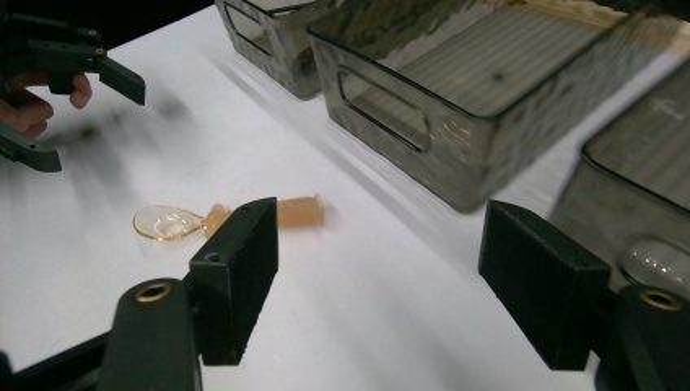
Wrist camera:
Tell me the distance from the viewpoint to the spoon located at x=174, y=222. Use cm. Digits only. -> 25.6
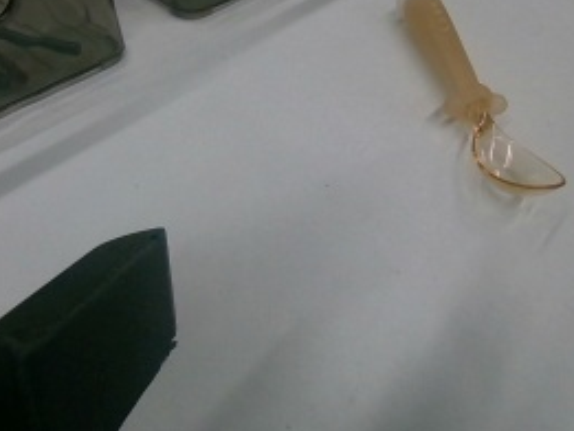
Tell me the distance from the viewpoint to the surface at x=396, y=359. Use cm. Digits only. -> 13.2
